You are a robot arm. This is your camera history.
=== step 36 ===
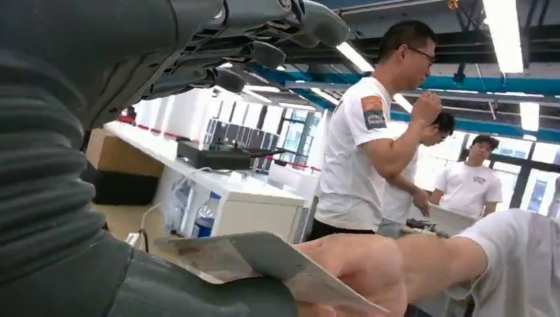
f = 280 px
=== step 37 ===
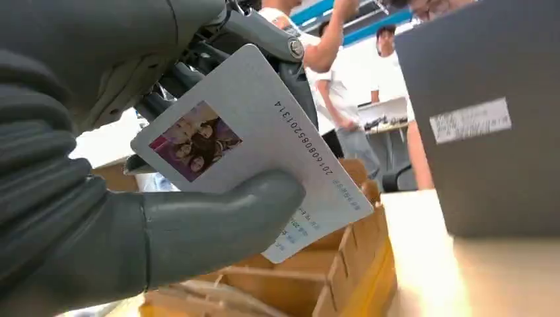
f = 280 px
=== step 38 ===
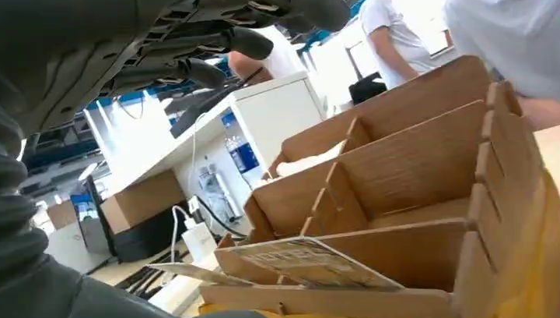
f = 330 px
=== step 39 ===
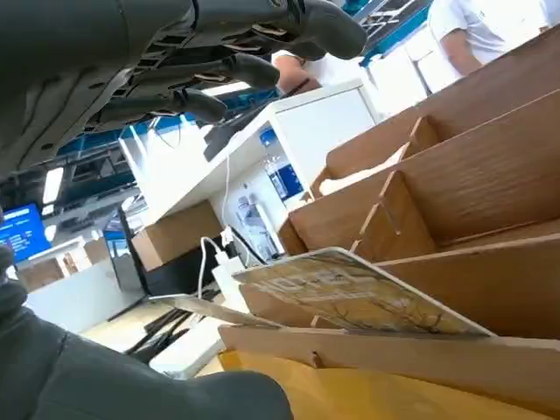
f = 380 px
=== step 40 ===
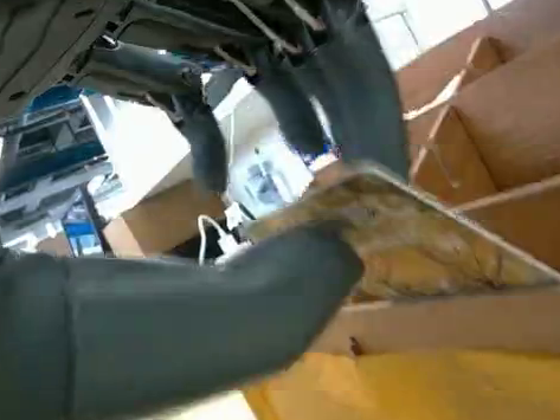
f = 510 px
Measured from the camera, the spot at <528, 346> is 4.4 inches away.
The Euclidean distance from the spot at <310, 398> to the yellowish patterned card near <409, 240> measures 4.8 inches.
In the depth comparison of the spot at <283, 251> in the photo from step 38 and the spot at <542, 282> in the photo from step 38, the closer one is the spot at <283, 251> in the photo from step 38.
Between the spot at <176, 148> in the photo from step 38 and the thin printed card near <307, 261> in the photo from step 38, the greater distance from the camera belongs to the spot at <176, 148> in the photo from step 38.
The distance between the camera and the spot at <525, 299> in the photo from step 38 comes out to 5.6 inches.
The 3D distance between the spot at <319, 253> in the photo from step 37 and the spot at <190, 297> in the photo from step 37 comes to 4.9 inches.
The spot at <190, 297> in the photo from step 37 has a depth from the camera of 9.3 inches.
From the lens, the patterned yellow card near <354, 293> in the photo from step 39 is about 3.9 inches away.
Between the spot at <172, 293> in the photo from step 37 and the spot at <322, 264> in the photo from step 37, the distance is 5.4 inches.
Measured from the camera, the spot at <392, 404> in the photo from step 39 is 5.0 inches away.
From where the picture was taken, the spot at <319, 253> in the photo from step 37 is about 11.1 inches away.
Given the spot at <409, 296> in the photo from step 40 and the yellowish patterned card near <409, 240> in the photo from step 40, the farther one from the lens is the spot at <409, 296> in the photo from step 40.
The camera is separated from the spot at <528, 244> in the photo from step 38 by 6.4 inches.
